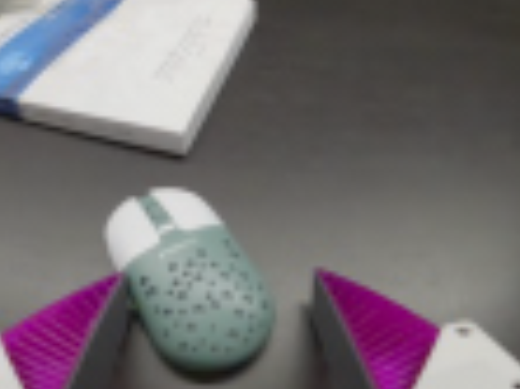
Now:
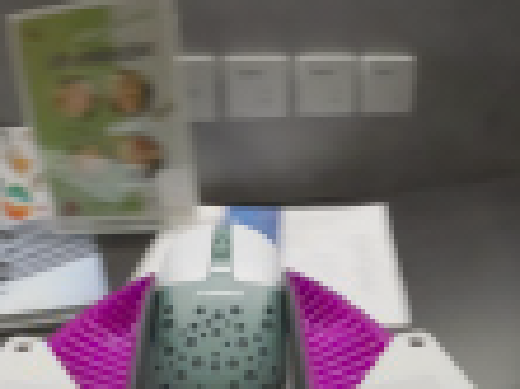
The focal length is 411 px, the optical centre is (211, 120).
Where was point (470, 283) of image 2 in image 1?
[357, 108]
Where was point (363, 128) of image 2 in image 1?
out of view
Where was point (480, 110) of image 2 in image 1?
out of view
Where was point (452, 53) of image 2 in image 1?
out of view
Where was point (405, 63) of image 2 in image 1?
out of view
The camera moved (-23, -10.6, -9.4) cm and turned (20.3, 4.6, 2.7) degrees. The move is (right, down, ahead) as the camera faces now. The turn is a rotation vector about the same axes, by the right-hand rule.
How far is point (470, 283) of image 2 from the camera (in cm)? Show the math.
In image 1: (357, 108)
Lens distortion: too large to triangulate
Depth ~ 40.6 cm
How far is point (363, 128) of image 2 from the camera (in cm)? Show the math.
In image 1: out of view, so can't triangulate
Depth ~ 60.2 cm
